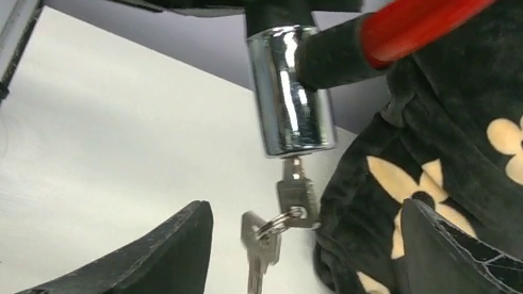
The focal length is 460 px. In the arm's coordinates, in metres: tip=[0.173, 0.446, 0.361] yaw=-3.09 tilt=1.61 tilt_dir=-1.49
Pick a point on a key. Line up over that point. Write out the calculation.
Key: pixel (296, 197)
Going straight down, the gripper lands at: (300, 213)
Offset right in the picture ≈ -0.004 m
Offset up in the picture ≈ 0.004 m
Picture right, in the arm's axes = (cos(yaw), sin(yaw)) = (cos(-3.09), sin(-3.09)) = (-0.999, -0.052)
Picture up, in the arm's axes = (-sin(yaw), cos(yaw)) = (0.052, -0.999)
Move = offset right × picture right + offset up × picture up = -0.004 × (-0.999, -0.052) + 0.004 × (0.052, -0.999) = (0.004, -0.004) m
Goal = tip + move = (0.173, 0.446) + (0.004, -0.004) = (0.177, 0.442) m
Length of the move = √(0.004² + (-0.004)²) = 0.006 m
Lined up before the move (within 0.02 m)? 0.006 < 0.02, so yes
